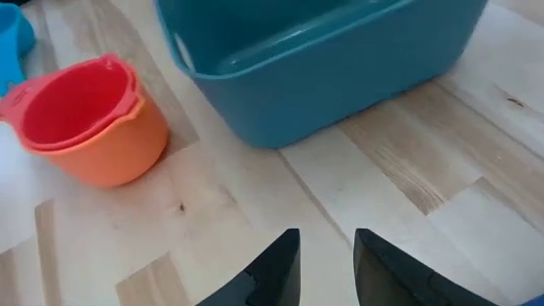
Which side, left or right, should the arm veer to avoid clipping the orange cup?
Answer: Right.
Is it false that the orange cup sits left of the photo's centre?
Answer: No.
